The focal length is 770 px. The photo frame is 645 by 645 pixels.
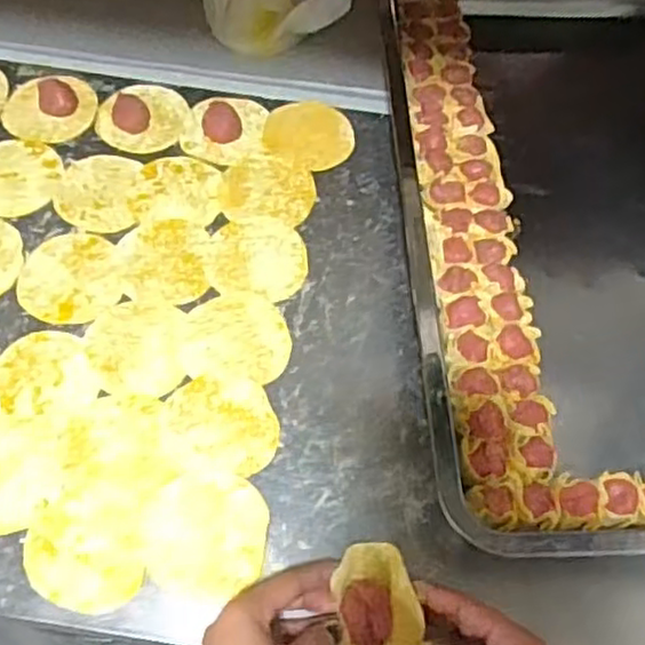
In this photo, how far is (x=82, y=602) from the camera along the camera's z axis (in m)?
0.478

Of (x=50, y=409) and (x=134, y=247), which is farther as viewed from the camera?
(x=134, y=247)

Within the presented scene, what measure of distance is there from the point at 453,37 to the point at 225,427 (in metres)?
0.439

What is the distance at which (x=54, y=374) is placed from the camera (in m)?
0.555

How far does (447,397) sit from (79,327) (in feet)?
0.914

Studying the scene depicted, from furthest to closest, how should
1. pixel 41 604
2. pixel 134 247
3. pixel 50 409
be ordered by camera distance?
pixel 134 247 > pixel 50 409 > pixel 41 604

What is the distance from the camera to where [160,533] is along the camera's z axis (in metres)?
0.498

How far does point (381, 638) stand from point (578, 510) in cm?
15.2

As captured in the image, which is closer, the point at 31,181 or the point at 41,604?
the point at 41,604

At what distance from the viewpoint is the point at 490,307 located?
571mm

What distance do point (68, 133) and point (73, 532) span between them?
0.357 meters

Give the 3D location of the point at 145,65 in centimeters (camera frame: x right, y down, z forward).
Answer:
(-17.7, -25.7, 75.5)

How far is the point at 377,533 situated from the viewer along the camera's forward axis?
1.683 feet

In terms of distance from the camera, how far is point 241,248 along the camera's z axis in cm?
62.4

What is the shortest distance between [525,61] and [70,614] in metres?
0.671

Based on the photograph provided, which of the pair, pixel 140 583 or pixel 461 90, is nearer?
pixel 140 583

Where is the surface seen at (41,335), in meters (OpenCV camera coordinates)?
(-0.211, 0.010, 0.569)

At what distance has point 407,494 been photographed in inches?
20.84

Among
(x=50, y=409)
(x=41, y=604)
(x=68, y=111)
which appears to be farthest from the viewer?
(x=68, y=111)

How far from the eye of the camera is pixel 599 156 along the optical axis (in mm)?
776

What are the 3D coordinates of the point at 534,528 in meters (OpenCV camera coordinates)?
(0.135, 0.131, 0.495)

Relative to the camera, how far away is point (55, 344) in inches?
22.27

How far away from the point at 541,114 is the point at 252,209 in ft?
1.146
